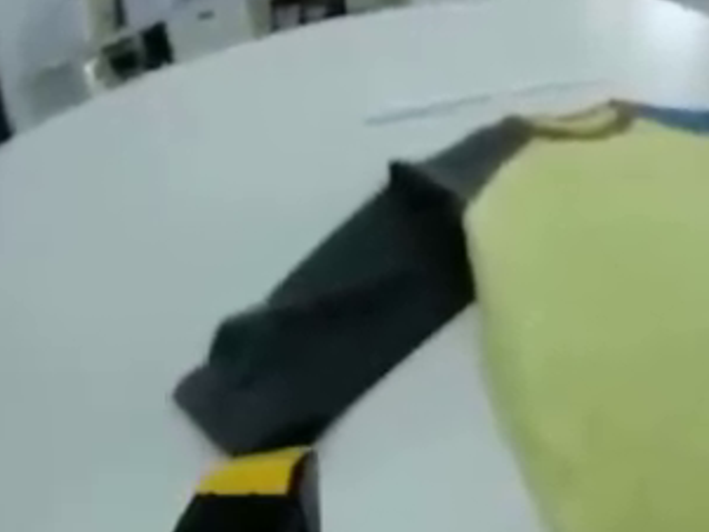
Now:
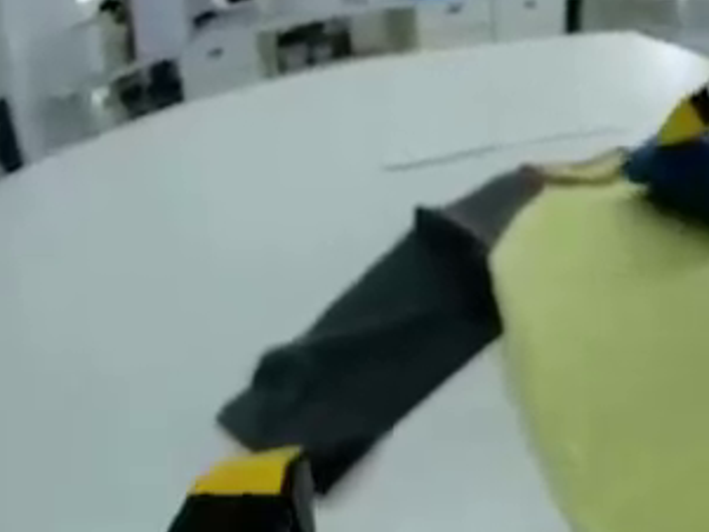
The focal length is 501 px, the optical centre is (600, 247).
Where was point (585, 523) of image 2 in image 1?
[562, 517]
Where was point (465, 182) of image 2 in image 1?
[445, 135]
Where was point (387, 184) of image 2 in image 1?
[365, 138]
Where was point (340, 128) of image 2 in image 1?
[321, 83]
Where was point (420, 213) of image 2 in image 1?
[395, 168]
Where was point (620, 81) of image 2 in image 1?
[615, 34]
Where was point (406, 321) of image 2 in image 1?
[374, 285]
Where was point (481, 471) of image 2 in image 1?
[448, 456]
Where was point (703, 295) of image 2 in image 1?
[699, 259]
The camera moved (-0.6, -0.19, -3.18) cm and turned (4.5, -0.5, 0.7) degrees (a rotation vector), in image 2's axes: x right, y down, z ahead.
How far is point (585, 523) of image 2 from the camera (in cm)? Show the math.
In image 1: (562, 517)
Lens distortion: too large to triangulate
Depth by eye ≈ 21.2 cm
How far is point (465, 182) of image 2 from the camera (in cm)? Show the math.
In image 1: (445, 135)
Lens distortion: too large to triangulate
Depth by eye ≈ 49.4 cm
